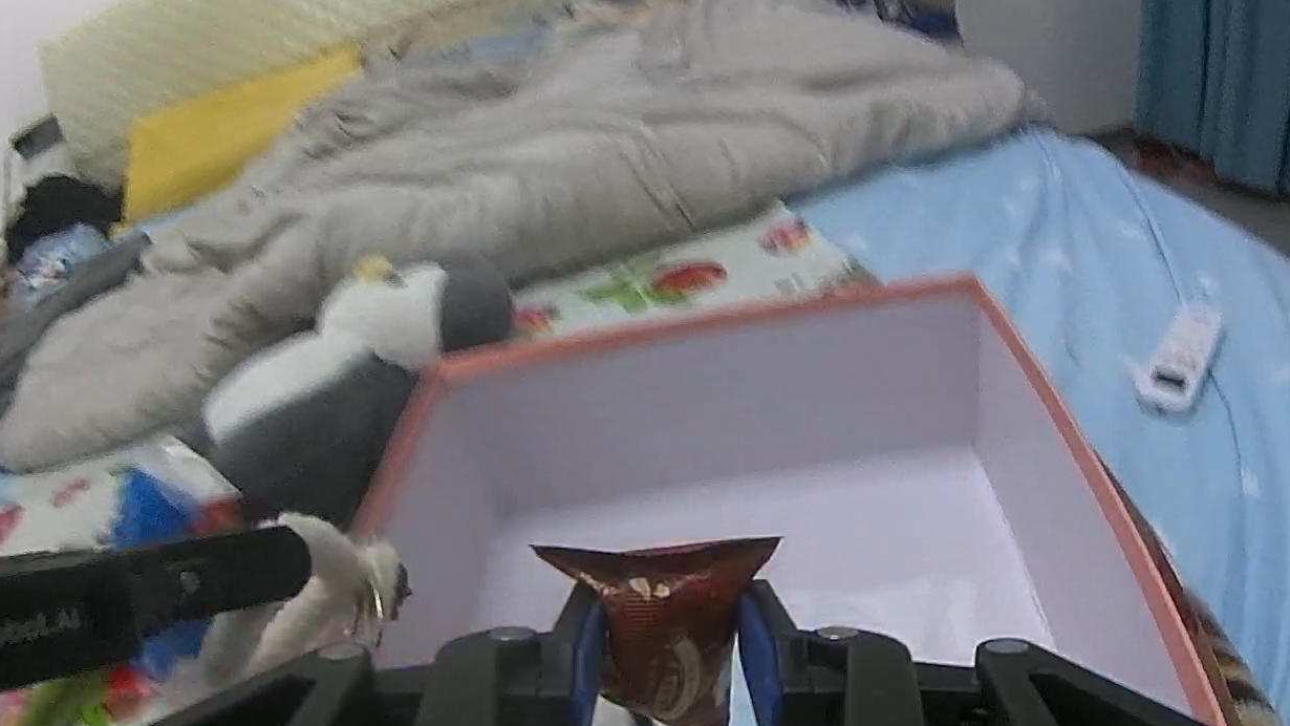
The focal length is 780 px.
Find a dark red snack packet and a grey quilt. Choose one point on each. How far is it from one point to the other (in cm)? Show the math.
Dark red snack packet: at (670, 667), depth ≈ 14.4 cm
Grey quilt: at (600, 152), depth ≈ 72.5 cm
Difference in the image plane ≈ 31.2 cm
Depth difference = 72.5 − 14.4 = 58.1 cm
Total distance = √(difference in the image plane² + depth difference²) = √(31.2² + 58.1²) = 65.9 cm
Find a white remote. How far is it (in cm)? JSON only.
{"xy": [1177, 354], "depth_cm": 46.0}
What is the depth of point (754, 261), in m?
0.690
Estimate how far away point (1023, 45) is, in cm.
171.1
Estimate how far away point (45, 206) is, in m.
1.455
